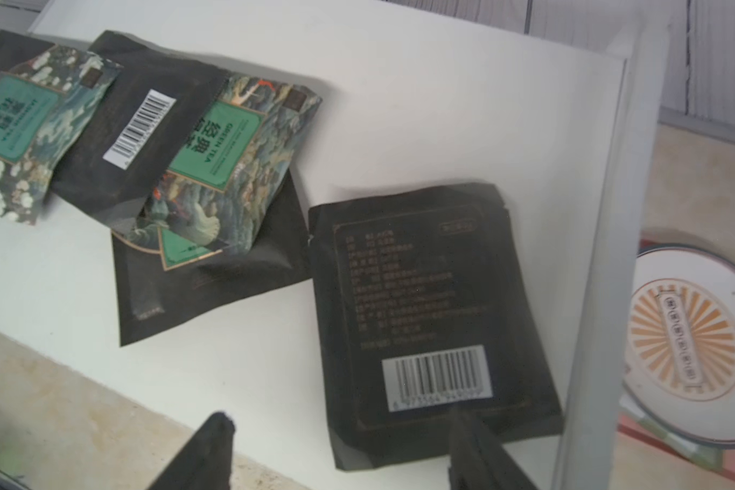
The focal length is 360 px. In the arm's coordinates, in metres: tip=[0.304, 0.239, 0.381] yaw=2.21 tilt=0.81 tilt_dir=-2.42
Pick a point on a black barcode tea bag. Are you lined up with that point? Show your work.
Black barcode tea bag: pixel (428, 336)
Spot straight below the gripper: (354, 403)
Offset right in the picture ≈ 0.027 m
Offset up in the picture ≈ 0.020 m
Picture right, in the arm's axes = (cos(yaw), sin(yaw)) = (cos(2.21), sin(2.21)) = (-0.597, 0.803)
Picture up, in the arm's axes = (-sin(yaw), cos(yaw)) = (-0.803, -0.597)
Move = offset right × picture right + offset up × picture up = 0.027 × (-0.597, 0.803) + 0.020 × (-0.803, -0.597) = (-0.032, 0.010) m
Goal = tip + move = (0.304, 0.239) + (-0.032, 0.010) = (0.272, 0.249) m
Length of the move = √((-0.032)² + 0.010²) = 0.034 m
Lined up (within 0.02 m)? 0.034 ≥ 0.02, so no
